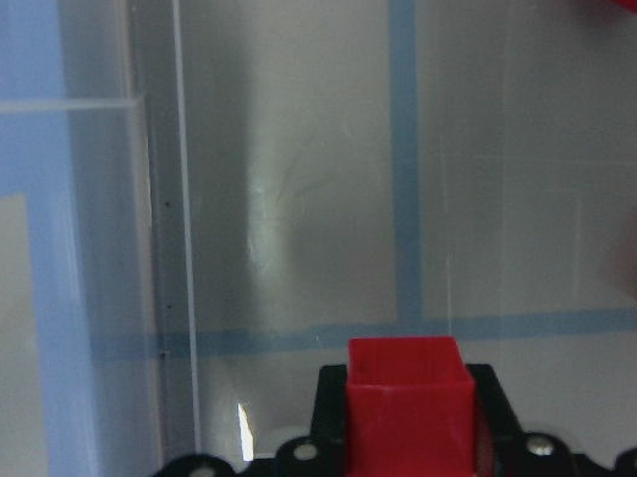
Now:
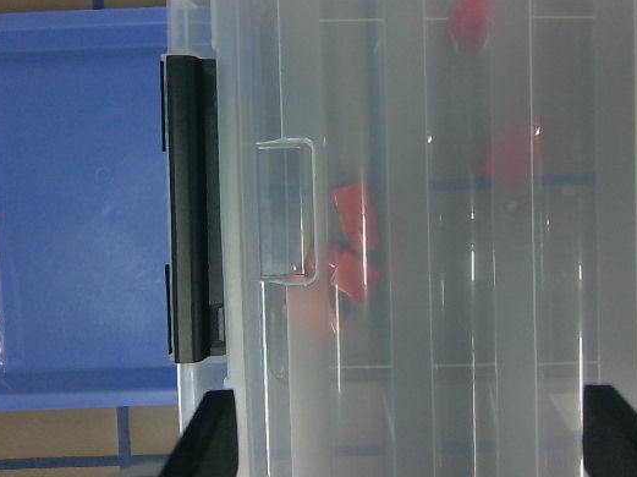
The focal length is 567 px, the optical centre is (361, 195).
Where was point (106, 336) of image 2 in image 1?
out of view
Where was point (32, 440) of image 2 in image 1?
out of view
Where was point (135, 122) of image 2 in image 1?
out of view
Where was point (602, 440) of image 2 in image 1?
on the gripper
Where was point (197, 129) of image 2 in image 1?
out of view
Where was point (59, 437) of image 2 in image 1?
out of view
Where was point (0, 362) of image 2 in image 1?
out of view
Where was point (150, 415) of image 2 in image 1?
out of view
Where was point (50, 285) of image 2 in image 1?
out of view
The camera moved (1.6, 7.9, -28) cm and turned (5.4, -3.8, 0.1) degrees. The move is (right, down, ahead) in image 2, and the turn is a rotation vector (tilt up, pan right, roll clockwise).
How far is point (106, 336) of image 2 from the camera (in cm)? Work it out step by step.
In image 1: out of view, so can't triangulate
Depth by eye ≈ 49.7 cm
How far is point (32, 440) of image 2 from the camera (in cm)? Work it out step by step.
In image 1: out of view, so can't triangulate
Depth by eye ≈ 50.2 cm
